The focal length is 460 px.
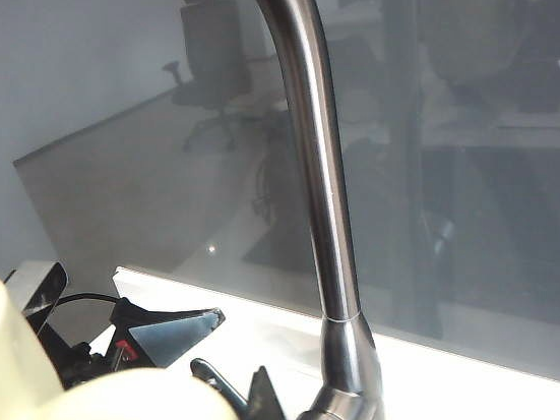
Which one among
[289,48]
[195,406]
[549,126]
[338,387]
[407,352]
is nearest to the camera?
[195,406]

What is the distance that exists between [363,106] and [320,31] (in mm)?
94

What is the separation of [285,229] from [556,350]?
0.702ft

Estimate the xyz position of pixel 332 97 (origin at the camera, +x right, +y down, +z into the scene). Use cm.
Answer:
(2.7, -5.8, 23.6)

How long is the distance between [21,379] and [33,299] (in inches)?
9.16

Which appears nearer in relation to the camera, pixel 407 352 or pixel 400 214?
pixel 400 214

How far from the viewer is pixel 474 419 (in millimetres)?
361

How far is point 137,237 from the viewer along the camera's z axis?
0.50m

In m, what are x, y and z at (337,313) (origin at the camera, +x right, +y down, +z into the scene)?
(0.037, 0.065, 0.292)

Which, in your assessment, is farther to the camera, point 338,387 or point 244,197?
point 244,197

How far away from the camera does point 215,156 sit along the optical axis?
1.281 ft

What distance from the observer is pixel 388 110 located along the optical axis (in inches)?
11.66

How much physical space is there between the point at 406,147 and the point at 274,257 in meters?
0.17

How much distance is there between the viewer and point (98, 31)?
39.0cm

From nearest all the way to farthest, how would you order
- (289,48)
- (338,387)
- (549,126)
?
(289,48) < (549,126) < (338,387)

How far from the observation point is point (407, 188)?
0.32m

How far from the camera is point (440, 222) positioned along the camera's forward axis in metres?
0.32

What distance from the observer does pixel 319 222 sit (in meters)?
0.26

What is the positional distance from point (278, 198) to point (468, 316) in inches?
6.63

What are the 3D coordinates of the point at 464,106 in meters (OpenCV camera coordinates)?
(0.108, -0.061, 0.272)

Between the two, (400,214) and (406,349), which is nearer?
(400,214)

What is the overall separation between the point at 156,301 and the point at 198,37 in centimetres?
32.0

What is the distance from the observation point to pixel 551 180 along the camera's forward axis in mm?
269
